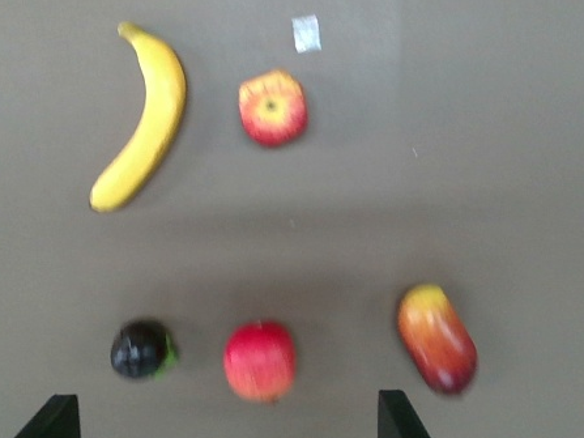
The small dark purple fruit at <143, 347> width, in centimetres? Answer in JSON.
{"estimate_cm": 6.5}
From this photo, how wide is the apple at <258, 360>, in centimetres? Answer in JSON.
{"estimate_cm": 7.2}
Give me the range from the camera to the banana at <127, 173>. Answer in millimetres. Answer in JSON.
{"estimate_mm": 506}
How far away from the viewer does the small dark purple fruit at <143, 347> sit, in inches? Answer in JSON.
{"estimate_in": 20.6}
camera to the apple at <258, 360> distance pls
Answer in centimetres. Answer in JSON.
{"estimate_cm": 50.5}
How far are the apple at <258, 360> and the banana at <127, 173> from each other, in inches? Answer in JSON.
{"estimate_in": 9.0}
